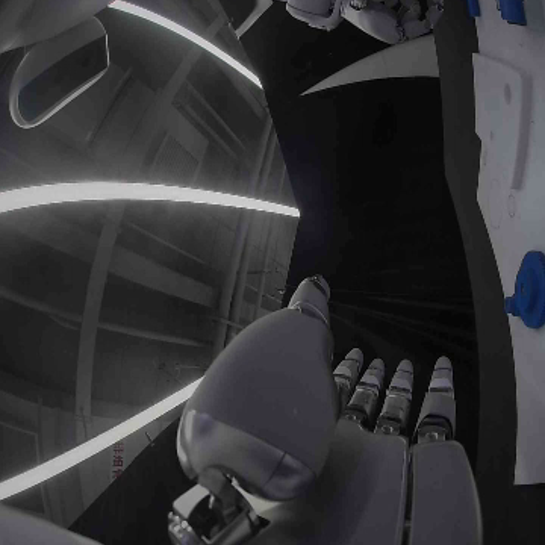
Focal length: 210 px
Work out how far pixel (291,94) is from the camera's viewpoint.
Answer: around 114.9 cm
the depth at pixel (338,64)?
Answer: around 88.3 cm
Depth to pixel (417,99), please.
Answer: around 77.2 cm
What's the distance from my viewpoint to pixel (361,87)?
Answer: around 90.1 cm
What's the depth to pixel (317,106)?
Answer: around 112.0 cm
What's the camera depth reading for pixel (329,99)?
Answer: around 104.6 cm
Find the depth of pixel (359,102).
Answer: around 96.6 cm
